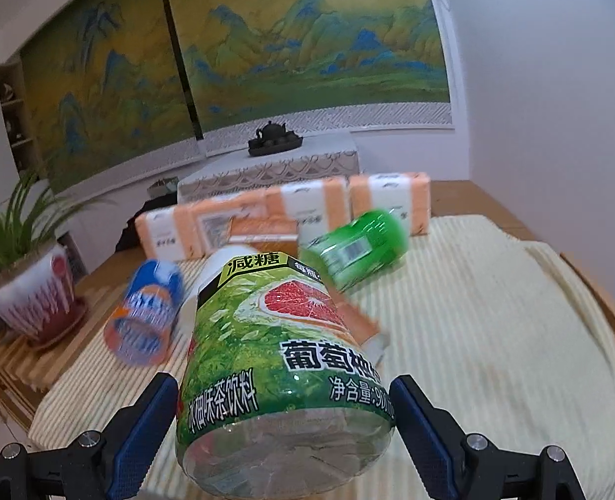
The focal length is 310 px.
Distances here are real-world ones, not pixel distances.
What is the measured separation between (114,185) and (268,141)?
132.9 cm

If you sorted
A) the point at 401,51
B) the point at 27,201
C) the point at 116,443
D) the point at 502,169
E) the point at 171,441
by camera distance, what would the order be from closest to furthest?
the point at 116,443 → the point at 171,441 → the point at 502,169 → the point at 401,51 → the point at 27,201

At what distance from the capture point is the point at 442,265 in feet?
1.13

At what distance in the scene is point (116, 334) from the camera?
0.787 ft

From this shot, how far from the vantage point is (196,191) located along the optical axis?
1.14 metres

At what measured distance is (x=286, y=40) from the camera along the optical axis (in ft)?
4.65

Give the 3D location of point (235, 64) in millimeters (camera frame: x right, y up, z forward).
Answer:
(-379, 1086, 1499)

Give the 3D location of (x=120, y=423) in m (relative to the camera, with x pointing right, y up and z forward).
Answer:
(-0.054, -0.048, 0.065)

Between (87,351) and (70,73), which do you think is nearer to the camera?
(87,351)

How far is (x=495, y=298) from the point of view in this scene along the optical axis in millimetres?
273

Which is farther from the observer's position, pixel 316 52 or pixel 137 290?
pixel 316 52

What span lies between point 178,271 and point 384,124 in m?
1.59

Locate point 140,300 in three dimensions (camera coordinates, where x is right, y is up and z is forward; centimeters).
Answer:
(-15.9, -4.4, 25.9)

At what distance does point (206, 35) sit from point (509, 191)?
1.80 metres

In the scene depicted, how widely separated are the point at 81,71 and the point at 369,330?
2.45m

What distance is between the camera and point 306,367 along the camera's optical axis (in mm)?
84

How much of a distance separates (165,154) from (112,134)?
472 millimetres

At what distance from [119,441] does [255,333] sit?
0.06 meters

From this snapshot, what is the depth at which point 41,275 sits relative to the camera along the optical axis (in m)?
0.31

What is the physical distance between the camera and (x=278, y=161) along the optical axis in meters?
1.07

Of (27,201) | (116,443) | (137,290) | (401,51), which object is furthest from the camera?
(27,201)

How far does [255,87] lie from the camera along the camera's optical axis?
1568 mm

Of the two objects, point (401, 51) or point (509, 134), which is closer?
point (509, 134)
